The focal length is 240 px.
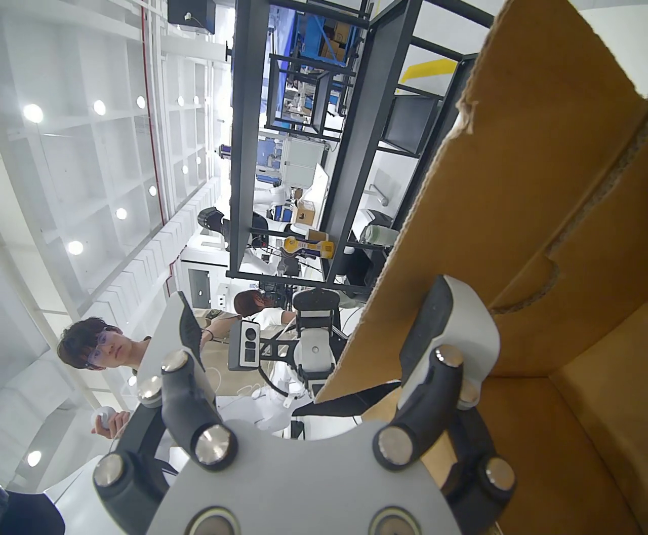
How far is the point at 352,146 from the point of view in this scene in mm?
797

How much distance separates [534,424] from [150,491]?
0.961 ft

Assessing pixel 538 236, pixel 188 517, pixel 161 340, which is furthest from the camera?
pixel 538 236

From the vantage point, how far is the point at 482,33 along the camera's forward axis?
116.5 centimetres

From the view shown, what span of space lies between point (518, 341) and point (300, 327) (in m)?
0.232

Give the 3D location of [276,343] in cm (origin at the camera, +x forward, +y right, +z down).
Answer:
(38.5, -6.4, 11.8)

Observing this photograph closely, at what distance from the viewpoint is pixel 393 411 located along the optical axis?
0.847ft

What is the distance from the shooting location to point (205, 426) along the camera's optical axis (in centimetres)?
6.4

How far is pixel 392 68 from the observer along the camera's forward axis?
523 mm

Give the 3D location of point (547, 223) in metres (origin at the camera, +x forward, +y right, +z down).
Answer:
(0.131, 0.131, -0.026)

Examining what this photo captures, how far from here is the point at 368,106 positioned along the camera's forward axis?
0.651 meters

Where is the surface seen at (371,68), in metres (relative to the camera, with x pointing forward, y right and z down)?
(0.681, 0.159, -0.592)

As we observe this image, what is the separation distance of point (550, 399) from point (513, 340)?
102mm

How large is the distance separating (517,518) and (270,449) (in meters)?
0.216

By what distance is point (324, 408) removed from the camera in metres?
0.911

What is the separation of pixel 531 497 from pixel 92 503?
20.92 inches

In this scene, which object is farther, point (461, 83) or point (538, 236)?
point (461, 83)

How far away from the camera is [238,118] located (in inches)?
22.15

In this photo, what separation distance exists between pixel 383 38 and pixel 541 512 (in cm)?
90.4

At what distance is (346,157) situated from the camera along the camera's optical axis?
84.9cm

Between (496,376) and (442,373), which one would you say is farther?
(496,376)

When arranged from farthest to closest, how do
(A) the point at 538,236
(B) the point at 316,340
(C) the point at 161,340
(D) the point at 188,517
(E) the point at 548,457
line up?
(B) the point at 316,340
(E) the point at 548,457
(A) the point at 538,236
(C) the point at 161,340
(D) the point at 188,517

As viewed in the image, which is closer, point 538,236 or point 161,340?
point 161,340
